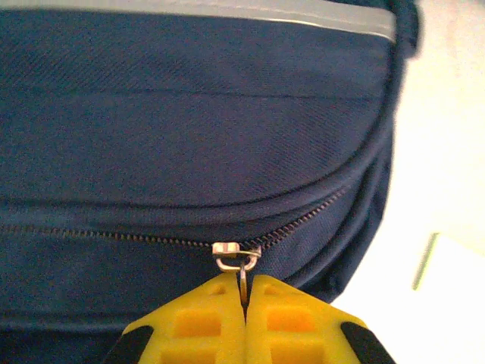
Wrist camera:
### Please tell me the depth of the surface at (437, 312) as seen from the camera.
24.3 cm from the camera.

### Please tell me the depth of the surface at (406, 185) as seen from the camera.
24.1 cm from the camera.

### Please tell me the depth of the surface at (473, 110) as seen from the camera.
25.8 cm from the camera.

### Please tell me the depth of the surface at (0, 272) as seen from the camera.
15.4 cm from the camera.

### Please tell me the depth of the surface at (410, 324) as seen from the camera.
23.8 cm from the camera.

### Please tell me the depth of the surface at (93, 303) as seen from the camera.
16.7 cm from the camera.

